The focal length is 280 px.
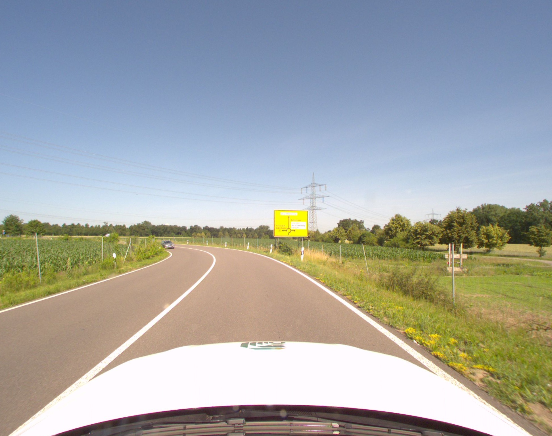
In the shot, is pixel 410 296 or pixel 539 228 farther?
pixel 539 228

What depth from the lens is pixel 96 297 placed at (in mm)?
7400

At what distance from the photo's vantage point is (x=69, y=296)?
25.0 ft

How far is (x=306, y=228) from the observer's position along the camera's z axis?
27584mm

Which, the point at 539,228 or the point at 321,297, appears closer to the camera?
the point at 321,297

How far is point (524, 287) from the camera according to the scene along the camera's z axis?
16.0 m

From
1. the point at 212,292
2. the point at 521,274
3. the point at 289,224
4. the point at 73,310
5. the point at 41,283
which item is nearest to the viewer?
the point at 73,310

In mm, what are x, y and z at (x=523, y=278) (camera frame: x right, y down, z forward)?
(16134, 3993, 18945)

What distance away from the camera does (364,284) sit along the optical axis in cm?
957

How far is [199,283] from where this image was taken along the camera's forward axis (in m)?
9.42

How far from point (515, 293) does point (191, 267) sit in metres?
16.9

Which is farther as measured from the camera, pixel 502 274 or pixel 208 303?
pixel 502 274

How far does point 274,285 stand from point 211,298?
8.24 feet

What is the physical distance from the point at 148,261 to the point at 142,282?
10.8 m

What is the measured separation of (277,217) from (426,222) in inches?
1420

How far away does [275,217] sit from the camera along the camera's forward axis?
26891 mm

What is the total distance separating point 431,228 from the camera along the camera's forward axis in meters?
50.2

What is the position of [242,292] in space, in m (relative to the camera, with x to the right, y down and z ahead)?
(-1.00, 2.14, 7.86)

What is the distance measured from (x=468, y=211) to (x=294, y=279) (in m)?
41.9

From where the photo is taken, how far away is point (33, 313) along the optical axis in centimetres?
570

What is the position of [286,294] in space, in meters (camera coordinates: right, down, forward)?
(0.27, 2.08, 7.53)

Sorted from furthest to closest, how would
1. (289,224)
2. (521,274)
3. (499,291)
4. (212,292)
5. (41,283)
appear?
1. (289,224)
2. (521,274)
3. (499,291)
4. (41,283)
5. (212,292)

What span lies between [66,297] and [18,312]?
175 cm
